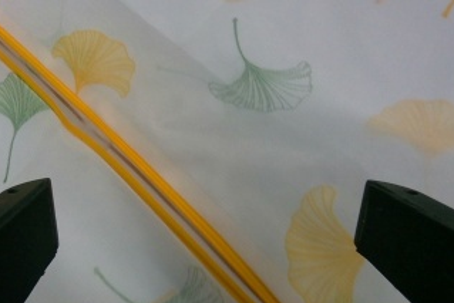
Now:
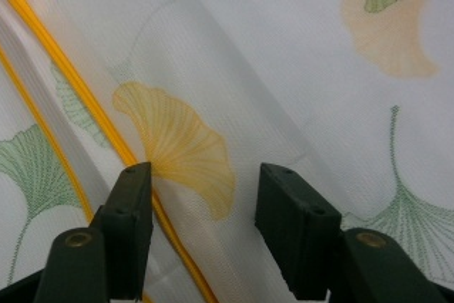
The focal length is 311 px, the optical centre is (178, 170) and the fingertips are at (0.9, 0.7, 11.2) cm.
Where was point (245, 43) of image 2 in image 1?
out of view
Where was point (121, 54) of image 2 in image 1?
[53, 28]
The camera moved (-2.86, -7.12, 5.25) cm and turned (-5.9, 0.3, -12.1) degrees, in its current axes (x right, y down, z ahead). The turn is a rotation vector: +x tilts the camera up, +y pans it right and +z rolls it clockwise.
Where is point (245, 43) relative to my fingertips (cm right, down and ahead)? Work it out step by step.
Same point in image 1: out of view, so can't triangulate
Depth ≈ 11.8 cm
Right of the camera = (x − centre x) × depth ÷ focal length = (245 − 178) × 11.8 ÷ 311 = 2.5 cm
Down from the camera = (y − centre y) × depth ÷ focal length = (43 − 170) × 11.8 ÷ 311 = -4.8 cm
Offset = (right, down, depth) − fingertips = (2.5, -4.8, 11.8) − (0.9, 0.7, 11.2) = (1.6, -5.5, 0.6) cm
Between the fingers? no
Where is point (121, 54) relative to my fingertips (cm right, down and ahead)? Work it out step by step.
Same point in image 1: (53, 28)
Lens distortion: small
With the camera's turn undone = (53, 28) rotated by (5.9, -0.3, 12.1) degrees = (82, -38)
Parallax in y = -38 − 54 = -92 px
Pixels from centre = -38 − 170 = -208 px
Depth = (focal length × move down − pixels from centre × move ahead) ÷ parallax = (311 × (-7.12) − (-208) × 5.25) ÷ (-92) = (-2214.32 − (-1092)) ÷ (-92) = -1122.32 ÷ (-92) = 12.2 cm
Right of the camera = (x − centre x) × depth ÷ focal length = (121 − 178) × 12.2 ÷ 311 = -2.2 cm
Down from the camera = (y − centre y) × depth ÷ focal length = (54 − 170) × 12.2 ÷ 311 = -4.6 cm
Offset = (right, down, depth) − fingertips = (-2.2, -4.6, 12.2) − (0.9, 0.7, 11.2) = (-3.1, -5.3, 1.0) cm
Between the fingers? no
